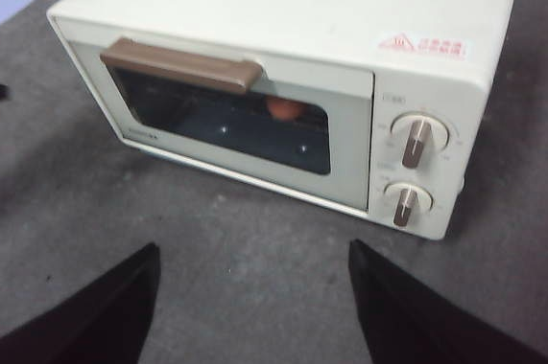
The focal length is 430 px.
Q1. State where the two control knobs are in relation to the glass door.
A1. The two knobs are next to the glass door, one above the other on the front panel.

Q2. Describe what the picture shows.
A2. A cream-coloured toaster oven with a brown handle and two knobs sits on a dark grey surface, with a rounded reddish object visible through its glass door and two dark gripper fingers in the foreground.

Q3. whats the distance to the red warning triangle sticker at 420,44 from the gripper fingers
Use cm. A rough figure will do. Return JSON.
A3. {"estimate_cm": 20}

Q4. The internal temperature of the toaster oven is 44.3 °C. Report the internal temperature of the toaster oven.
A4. The internal temperature of the toaster oven is 44.3 °C.

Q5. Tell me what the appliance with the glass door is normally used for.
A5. It is a toaster oven, normally used for toasting, baking or heating food.

